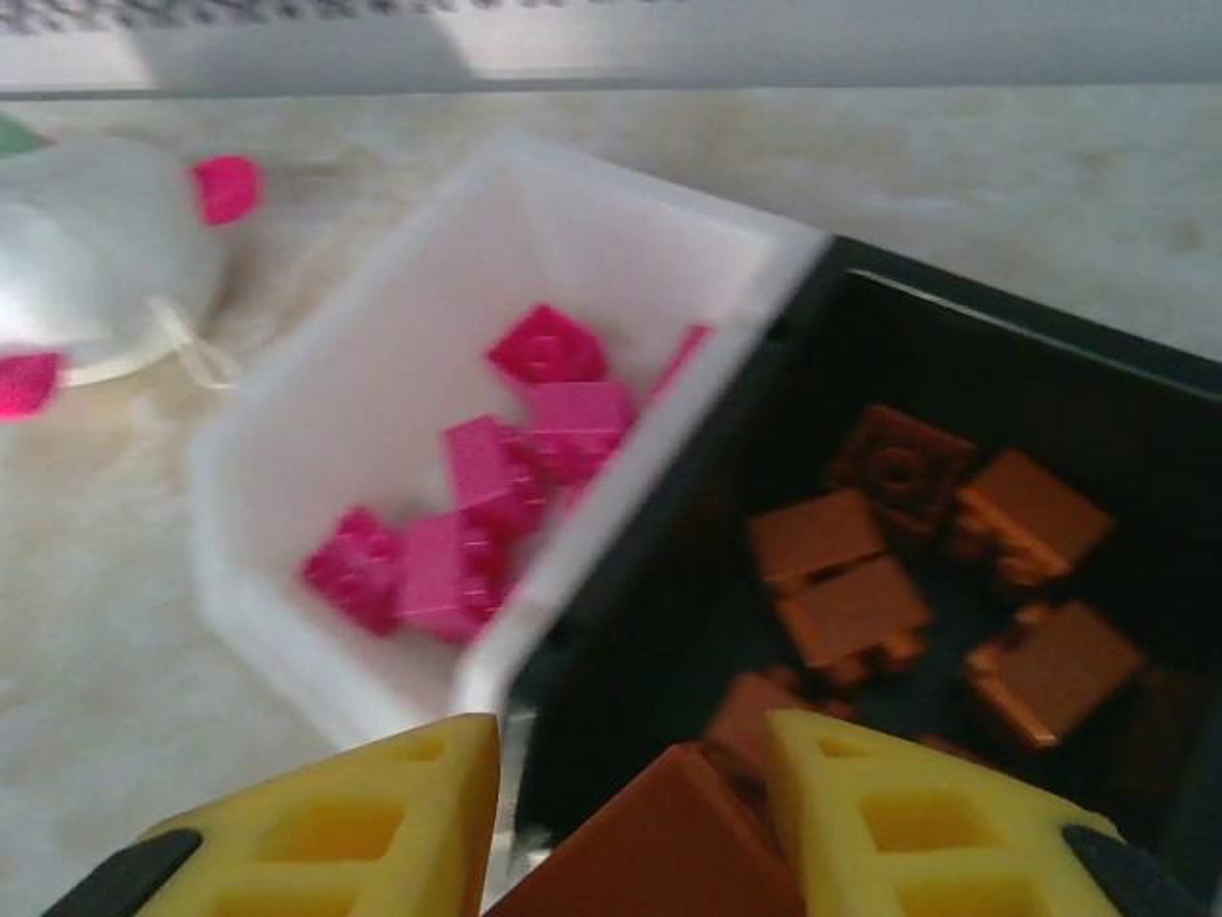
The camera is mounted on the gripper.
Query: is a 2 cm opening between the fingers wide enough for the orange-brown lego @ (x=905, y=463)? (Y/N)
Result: N
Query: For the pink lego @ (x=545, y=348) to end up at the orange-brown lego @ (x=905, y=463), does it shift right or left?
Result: right
